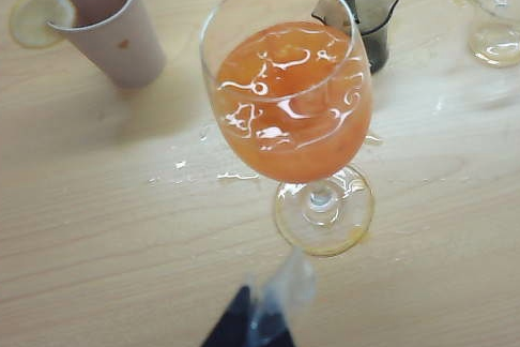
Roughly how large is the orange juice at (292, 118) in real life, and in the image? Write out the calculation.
Real span ~ 7.5 cm
Edge pixels: (292, 23), (292, 181)
Apparent span = 181 - 23 = 158 px
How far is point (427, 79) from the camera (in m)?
0.413
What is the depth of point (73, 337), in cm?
34.3
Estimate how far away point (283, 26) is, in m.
0.233
